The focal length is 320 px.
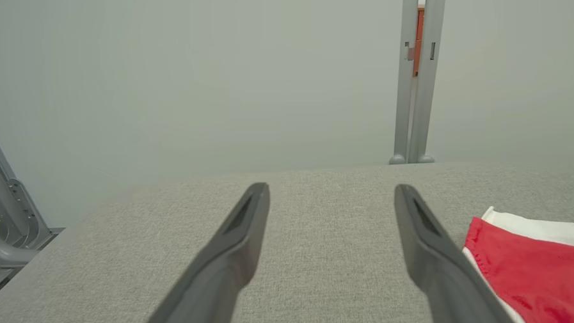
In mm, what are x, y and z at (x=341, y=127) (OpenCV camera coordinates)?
(130, -80, 731)

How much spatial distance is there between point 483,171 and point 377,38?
1.221ft

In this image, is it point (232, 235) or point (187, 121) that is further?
point (187, 121)

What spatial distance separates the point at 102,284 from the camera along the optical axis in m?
0.296

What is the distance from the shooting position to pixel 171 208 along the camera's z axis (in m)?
0.401

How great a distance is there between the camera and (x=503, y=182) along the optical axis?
36.2cm

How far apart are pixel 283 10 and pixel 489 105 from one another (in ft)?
1.627

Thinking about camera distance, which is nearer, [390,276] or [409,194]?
[409,194]

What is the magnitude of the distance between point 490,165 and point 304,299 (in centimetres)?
34.0

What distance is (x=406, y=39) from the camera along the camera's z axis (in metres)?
0.637

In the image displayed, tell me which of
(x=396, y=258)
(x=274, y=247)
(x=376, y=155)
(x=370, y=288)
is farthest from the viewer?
(x=376, y=155)

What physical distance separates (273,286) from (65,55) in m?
0.722

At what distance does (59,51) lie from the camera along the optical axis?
709 millimetres

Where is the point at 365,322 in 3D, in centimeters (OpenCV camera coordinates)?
(5.8, 11.8, 21.8)

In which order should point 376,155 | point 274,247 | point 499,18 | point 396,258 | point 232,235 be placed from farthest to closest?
point 376,155
point 499,18
point 274,247
point 396,258
point 232,235

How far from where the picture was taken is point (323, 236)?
307 mm

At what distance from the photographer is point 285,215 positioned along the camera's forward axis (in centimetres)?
35.0

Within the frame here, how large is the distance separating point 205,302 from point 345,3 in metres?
0.668

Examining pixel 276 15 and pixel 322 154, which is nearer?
pixel 276 15

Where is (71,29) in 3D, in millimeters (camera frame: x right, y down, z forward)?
(-438, -271, 688)

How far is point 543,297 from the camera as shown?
18.3 centimetres

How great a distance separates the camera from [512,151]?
2.301 feet

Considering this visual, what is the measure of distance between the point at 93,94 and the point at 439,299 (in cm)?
84.1
